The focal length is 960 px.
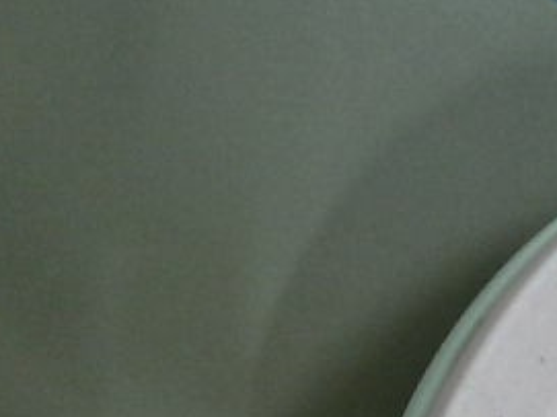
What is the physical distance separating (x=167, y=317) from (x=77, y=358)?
2.0cm

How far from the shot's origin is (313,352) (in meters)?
0.21

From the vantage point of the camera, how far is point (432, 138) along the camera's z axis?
0.719 feet

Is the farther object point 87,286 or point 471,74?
point 471,74

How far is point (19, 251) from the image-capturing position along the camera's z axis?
0.621ft

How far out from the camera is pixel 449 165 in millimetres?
220

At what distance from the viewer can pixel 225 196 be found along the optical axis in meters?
0.20

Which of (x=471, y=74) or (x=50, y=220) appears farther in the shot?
(x=471, y=74)

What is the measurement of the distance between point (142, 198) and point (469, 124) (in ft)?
0.26

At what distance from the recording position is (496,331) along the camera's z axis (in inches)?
7.37

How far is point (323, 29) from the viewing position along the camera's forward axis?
0.21 meters

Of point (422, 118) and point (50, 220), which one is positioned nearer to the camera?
point (50, 220)

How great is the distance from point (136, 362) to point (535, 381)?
86mm

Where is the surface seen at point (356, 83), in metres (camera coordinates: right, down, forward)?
(0.017, -0.028, 0.213)

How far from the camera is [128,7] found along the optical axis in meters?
0.20

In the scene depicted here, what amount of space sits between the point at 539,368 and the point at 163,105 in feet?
0.32

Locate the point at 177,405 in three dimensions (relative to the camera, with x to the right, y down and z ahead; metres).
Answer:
(-0.021, 0.041, 0.198)

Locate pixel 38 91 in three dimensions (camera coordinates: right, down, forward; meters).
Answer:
(-0.047, -0.023, 0.191)

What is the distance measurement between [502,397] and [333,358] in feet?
0.12

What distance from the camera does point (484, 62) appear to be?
0.735 feet

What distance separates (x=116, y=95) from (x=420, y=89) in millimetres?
69
